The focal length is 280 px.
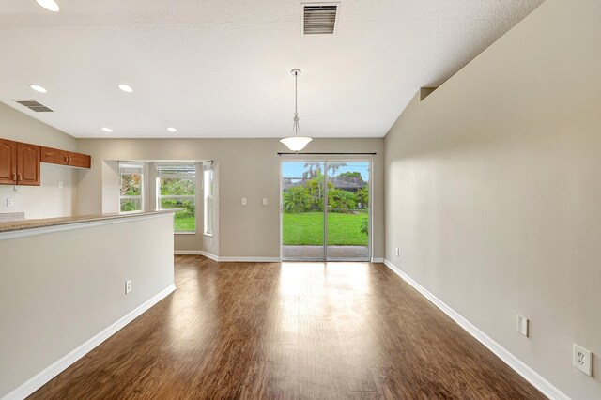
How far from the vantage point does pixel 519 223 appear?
6.72 ft

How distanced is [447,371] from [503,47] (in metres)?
2.48

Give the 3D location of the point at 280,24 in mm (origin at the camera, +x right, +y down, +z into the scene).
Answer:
(-191, -1655, 2652)

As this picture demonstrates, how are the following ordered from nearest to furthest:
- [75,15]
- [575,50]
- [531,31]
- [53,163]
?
[575,50], [531,31], [75,15], [53,163]

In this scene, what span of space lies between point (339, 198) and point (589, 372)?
13.7ft

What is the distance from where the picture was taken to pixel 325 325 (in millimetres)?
2734

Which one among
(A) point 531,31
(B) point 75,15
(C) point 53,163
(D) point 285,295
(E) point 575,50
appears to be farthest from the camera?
(C) point 53,163

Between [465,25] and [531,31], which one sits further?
[465,25]

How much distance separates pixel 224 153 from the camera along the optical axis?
18.0 feet

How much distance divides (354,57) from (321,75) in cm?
48

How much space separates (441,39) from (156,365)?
3820 mm

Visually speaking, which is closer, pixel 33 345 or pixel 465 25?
pixel 33 345

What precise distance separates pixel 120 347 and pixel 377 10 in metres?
3.60

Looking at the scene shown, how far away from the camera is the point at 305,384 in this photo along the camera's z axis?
1.86 metres

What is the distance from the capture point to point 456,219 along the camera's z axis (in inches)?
113

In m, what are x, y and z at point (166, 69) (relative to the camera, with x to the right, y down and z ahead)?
(-1.59, -1.55, 3.33)

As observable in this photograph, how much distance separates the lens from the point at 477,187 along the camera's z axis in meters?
2.55

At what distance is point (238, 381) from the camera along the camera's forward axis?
189cm

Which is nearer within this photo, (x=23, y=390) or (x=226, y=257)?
(x=23, y=390)

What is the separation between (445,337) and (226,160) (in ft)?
14.8

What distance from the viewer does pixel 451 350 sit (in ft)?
7.51

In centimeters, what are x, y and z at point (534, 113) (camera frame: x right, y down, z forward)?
(159, -59, 190)

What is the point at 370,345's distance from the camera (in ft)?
7.76
